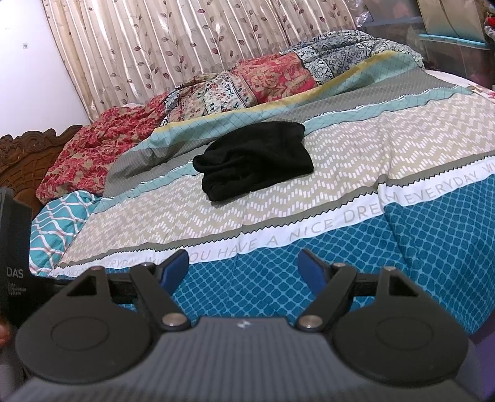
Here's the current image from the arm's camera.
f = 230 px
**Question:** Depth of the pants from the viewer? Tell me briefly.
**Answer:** Looks like 43.3 centimeters.

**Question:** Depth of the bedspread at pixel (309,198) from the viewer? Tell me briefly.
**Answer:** Looks like 35.2 centimeters.

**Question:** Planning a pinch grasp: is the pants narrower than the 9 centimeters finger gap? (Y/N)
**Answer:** N

